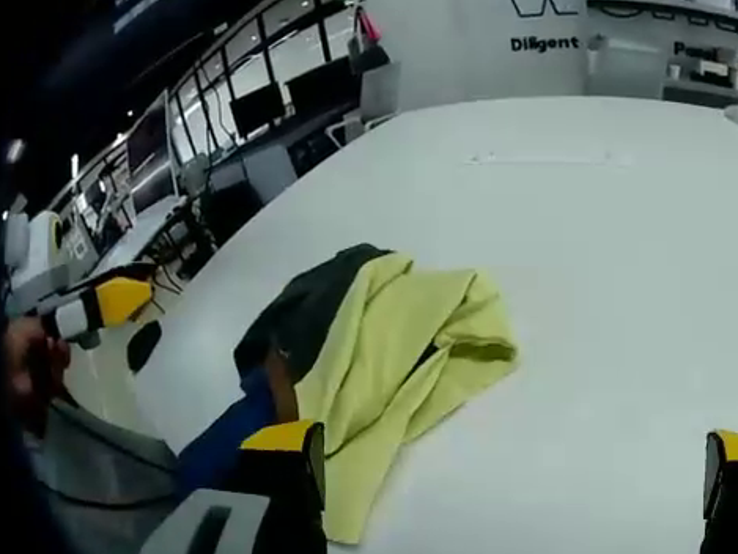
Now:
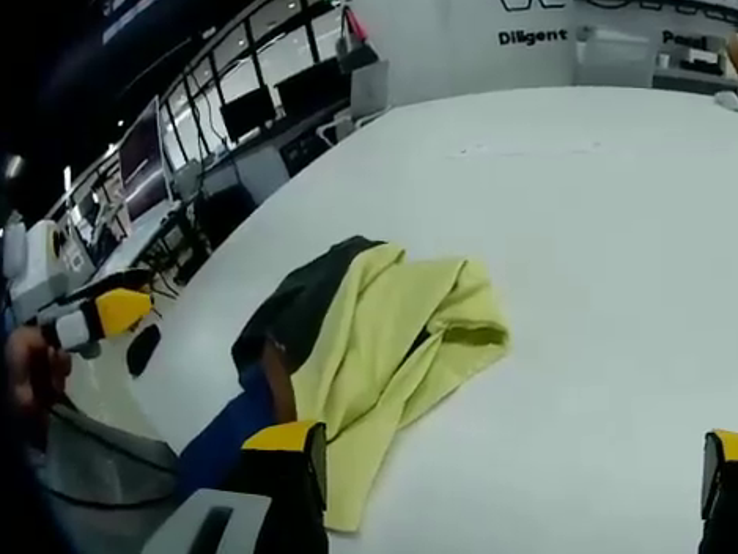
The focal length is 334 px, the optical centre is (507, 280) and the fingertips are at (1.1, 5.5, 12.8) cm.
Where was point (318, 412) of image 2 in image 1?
[323, 423]
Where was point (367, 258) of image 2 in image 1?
[375, 267]
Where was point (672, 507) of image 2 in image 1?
[673, 519]
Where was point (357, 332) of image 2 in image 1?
[364, 343]
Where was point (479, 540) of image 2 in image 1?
out of view
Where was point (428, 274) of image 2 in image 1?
[437, 287]
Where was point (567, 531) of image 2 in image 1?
[568, 544]
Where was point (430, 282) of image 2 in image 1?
[438, 295]
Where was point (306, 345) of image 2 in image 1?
[310, 353]
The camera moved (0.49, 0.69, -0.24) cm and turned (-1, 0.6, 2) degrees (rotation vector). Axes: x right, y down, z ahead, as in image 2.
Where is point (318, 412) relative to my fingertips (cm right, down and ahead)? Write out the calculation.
Match in image 1: (323, 423)
Lens distortion: too large to triangulate
Depth ~ 17.4 cm
Right of the camera ~ -11.9 cm
Down from the camera ~ 8.3 cm
From the fingertips = (right, down, depth) - fingertips = (-11.9, 8.3, 17.4) - (1.1, 5.5, 12.8) = (-13.0, 2.8, 4.6) cm
If I closed now, would that point be between the fingertips? no
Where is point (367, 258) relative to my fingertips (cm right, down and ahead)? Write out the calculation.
Match in image 1: (375, 267)
Lens distortion: small
With the camera's turn undone = (375, 267) rotated by (1, -0.6, -2) degrees = (370, 266)
Shift in y = 266 - 258 = 8 px, too small to triangulate
Depth ~ 27.7 cm
Right of the camera ~ -12.4 cm
Down from the camera ~ -1.9 cm
From the fingertips = (right, down, depth) - fingertips = (-12.4, -1.9, 27.7) - (1.1, 5.5, 12.8) = (-13.5, -7.4, 14.9) cm
If I closed now, would that point be between the fingertips? no
